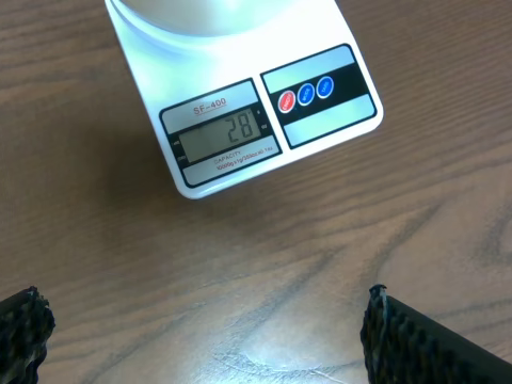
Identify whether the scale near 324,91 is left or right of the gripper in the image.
Right.
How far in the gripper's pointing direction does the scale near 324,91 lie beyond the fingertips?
Roughly 6.8 in.
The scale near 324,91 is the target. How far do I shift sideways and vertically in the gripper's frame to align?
Right by 3.2 in, then up by 1.2 in.
